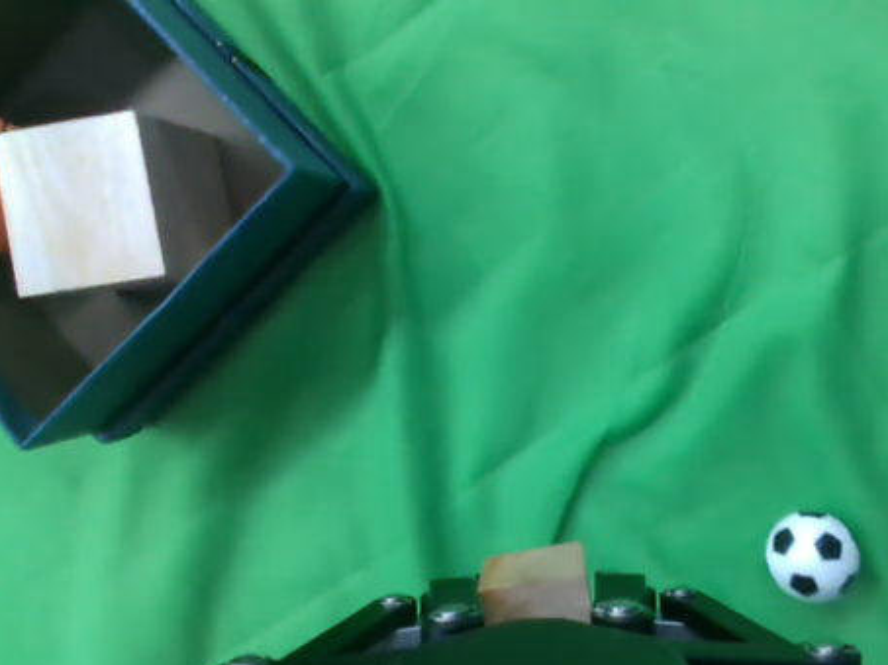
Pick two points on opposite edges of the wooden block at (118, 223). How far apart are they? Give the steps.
Physical size: about 6.0 cm
Edges: (100, 117), (129, 283)
Apparent size = sqrt((129 - 100)^2 + (283 - 117)^2) = 169 px
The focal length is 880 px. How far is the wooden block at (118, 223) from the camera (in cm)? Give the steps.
Depth = focal length * physical size / apparent size = 880 * 6.0 / 169 = 31.2 cm
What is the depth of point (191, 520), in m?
0.395
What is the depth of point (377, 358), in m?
0.380
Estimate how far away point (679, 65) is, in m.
0.359
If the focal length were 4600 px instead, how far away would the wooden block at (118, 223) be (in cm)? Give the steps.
Depth = focal length * physical size / apparent size = 4600 * 6.0 / 169 = 163.3 cm
